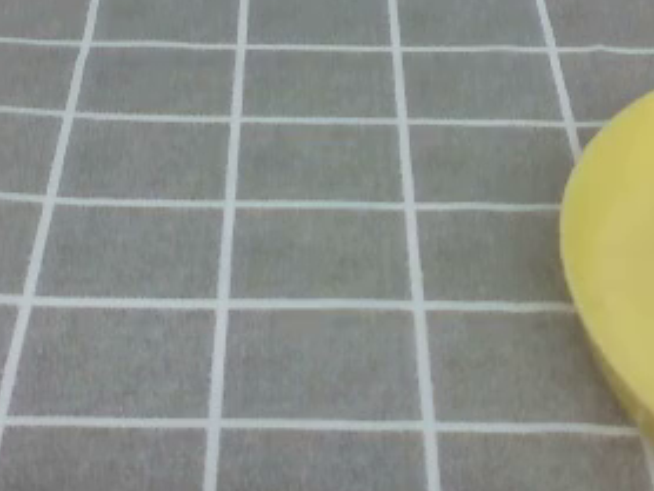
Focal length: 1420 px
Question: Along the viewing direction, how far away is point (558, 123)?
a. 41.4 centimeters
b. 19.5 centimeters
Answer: a. 41.4 centimeters

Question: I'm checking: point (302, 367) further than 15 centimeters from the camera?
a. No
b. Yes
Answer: b. Yes

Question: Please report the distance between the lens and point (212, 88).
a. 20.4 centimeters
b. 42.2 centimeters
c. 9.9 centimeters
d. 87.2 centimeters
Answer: b. 42.2 centimeters

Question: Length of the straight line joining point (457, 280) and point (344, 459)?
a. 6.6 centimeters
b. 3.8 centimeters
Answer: a. 6.6 centimeters

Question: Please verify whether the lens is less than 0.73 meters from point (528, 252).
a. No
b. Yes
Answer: b. Yes

